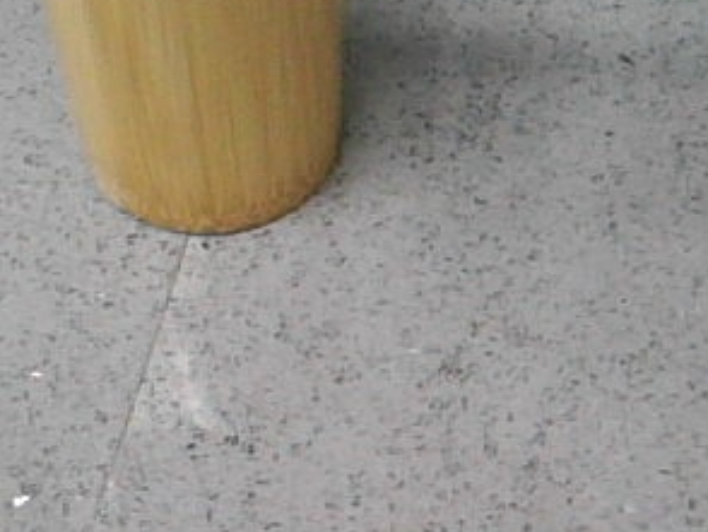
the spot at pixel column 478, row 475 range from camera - 0.309 m.
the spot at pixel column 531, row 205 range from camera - 0.363 m.
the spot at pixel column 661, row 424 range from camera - 0.318 m.
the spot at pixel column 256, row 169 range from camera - 0.337 m.
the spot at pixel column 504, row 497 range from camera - 0.305 m.
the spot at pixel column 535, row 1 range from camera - 0.416 m.
